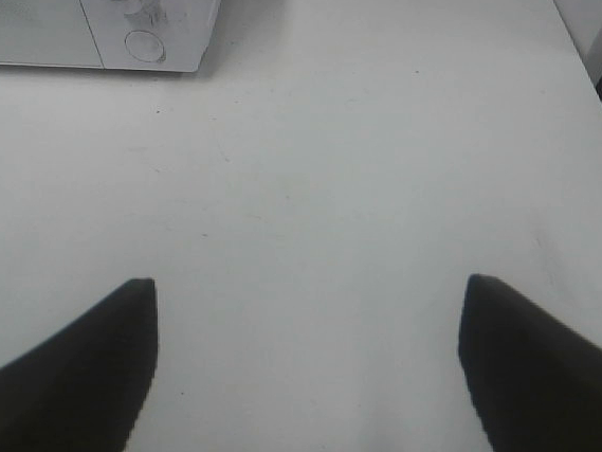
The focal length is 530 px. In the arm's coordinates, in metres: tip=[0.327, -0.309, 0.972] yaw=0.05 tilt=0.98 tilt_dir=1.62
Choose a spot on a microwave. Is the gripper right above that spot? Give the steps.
Microwave: at (109, 6)
Going straight down, the gripper lands: below the picture
Offset right in the picture: about -0.167 m
Offset up in the picture: about 0.350 m
Picture right, in the arm's axes = (cos(yaw), sin(yaw)) = (cos(0.05), sin(0.05)) = (0.999, 0.050)
Picture up, in the arm's axes = (-sin(yaw), cos(yaw)) = (-0.050, 0.999)
Move = offset right * picture right + offset up * picture up = -0.167 * (0.999, 0.050) + 0.350 * (-0.050, 0.999) = (-0.184, 0.341) m
Target = tip + move = (0.327, -0.309) + (-0.184, 0.341) = (0.143, 0.032) m
Distance to move = sqrt((-0.184)^2 + 0.341^2) = 0.387 m
Lined up (within 0.02 m)? 0.387 >= 0.02, so no
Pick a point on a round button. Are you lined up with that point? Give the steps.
Round button: at (144, 44)
Going straight down, the gripper lands: below the picture
Offset right in the picture: about -0.145 m
Offset up in the picture: about 0.347 m
Picture right, in the arm's axes = (cos(yaw), sin(yaw)) = (cos(0.05), sin(0.05)) = (0.999, 0.050)
Picture up, in the arm's axes = (-sin(yaw), cos(yaw)) = (-0.050, 0.999)
Move = offset right * picture right + offset up * picture up = -0.145 * (0.999, 0.050) + 0.347 * (-0.050, 0.999) = (-0.162, 0.339) m
Target = tip + move = (0.327, -0.309) + (-0.162, 0.339) = (0.165, 0.030) m
Distance to move = sqrt((-0.162)^2 + 0.339^2) = 0.376 m
Lined up (within 0.02 m)? 0.376 >= 0.02, so no
